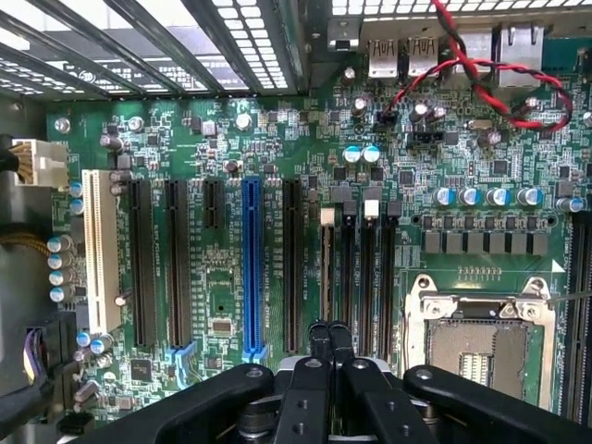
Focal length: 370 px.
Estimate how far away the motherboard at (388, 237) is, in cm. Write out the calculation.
Physical span ≈ 27.0 cm
Edge pixels: (56, 245), (575, 233)
Span in pixels = sqrt((575 - 56)^2 + (245 - 233)^2) = 519 px
Depth = focal length * physical span / span in pixels = 370 * 27.0 / 519 = 19.2 cm
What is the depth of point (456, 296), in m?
0.183
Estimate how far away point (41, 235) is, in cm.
19.7
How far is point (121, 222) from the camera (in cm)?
19.8
